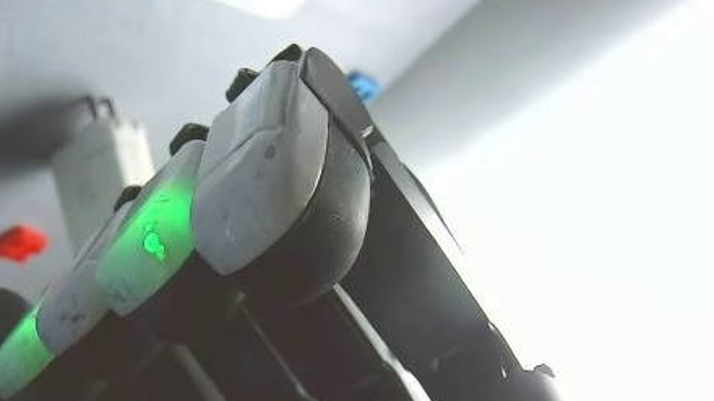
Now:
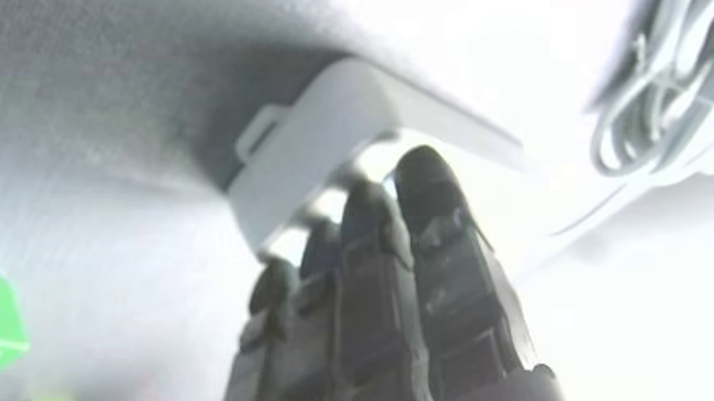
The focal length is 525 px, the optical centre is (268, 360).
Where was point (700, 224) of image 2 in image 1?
[581, 14]
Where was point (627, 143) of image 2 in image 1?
out of view
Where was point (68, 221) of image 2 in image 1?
out of view
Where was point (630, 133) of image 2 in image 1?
out of view
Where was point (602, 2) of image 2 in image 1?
out of view
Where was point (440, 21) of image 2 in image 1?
out of view
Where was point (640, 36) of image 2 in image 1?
out of view
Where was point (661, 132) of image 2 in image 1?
out of view
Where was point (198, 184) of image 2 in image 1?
out of view
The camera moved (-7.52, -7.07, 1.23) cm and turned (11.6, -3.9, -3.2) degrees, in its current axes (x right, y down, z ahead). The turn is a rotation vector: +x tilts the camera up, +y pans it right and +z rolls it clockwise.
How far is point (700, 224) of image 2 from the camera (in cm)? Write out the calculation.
Match in image 1: (581, 14)
Lens distortion: small
With the camera's turn undone = (581, 14) rotated by (-11.6, 3.9, 3.2) degrees = (612, 156)
Disparity in x = 612 - 700 = -88 px
Pixels from centre = 612 - 268 = 344 px
Depth = (focal length * move right - pixels from centre * move ahead) / disparity = (525 * (-7.52) - 344 * 1.23) / (-88) = (-3948 - 423.12) / (-88) = -4371.12 / (-88) = 49.7 cm
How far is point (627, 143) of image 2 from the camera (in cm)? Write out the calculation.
Match in image 1: out of view, so can't triangulate
Estimated depth: about 26.1 cm
